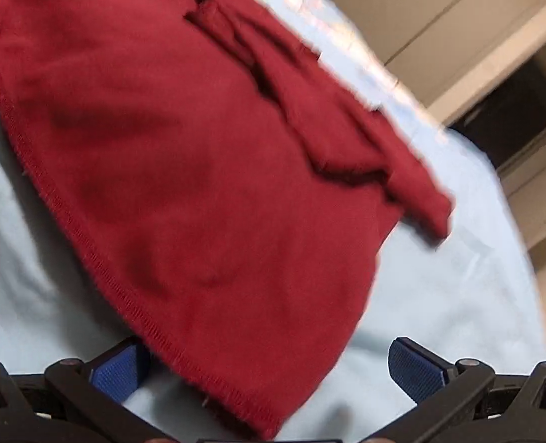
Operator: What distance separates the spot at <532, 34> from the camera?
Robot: Approximately 220.2 cm.
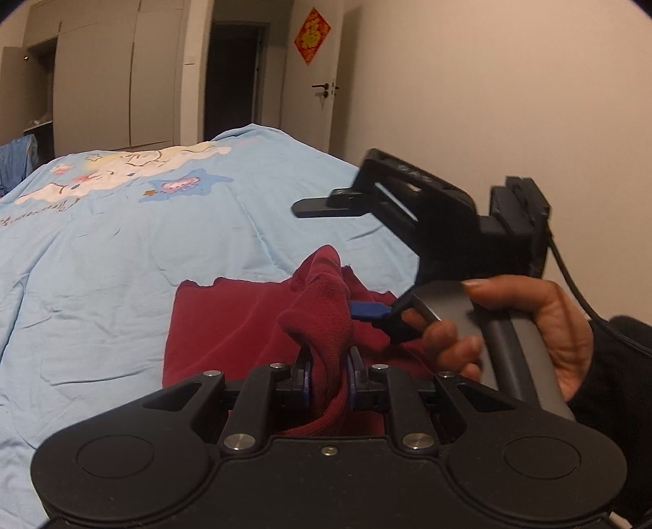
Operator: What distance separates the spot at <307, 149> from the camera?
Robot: Approximately 102.1 cm.
